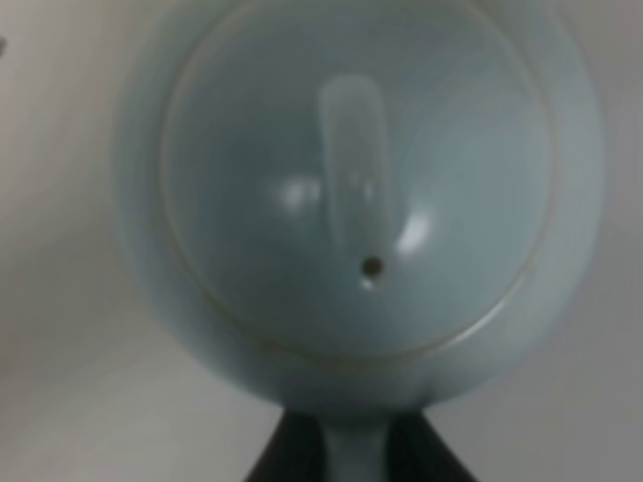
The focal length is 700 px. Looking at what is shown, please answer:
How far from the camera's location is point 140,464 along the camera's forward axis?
12.00 inches

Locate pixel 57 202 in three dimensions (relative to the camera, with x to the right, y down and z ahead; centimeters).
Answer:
(-7.8, -1.1, 20.6)

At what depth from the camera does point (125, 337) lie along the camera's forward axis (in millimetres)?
253

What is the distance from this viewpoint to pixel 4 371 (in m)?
0.227

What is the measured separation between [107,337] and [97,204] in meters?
0.057

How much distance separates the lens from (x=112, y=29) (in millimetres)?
189

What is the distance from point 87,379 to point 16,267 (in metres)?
0.062

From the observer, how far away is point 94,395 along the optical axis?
0.262 metres

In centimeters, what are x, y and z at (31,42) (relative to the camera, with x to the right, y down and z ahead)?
(-7.2, -5.0, 17.7)

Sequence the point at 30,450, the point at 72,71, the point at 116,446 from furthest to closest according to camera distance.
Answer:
the point at 116,446
the point at 30,450
the point at 72,71

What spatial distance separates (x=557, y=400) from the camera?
11.15 inches

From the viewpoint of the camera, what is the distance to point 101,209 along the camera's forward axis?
0.712 ft

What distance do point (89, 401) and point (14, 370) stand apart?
0.039m

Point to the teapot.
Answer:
(353,196)

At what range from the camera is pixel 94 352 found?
0.249m

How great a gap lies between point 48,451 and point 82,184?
0.372 feet

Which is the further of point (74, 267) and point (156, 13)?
point (74, 267)

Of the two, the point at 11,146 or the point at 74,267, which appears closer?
the point at 11,146
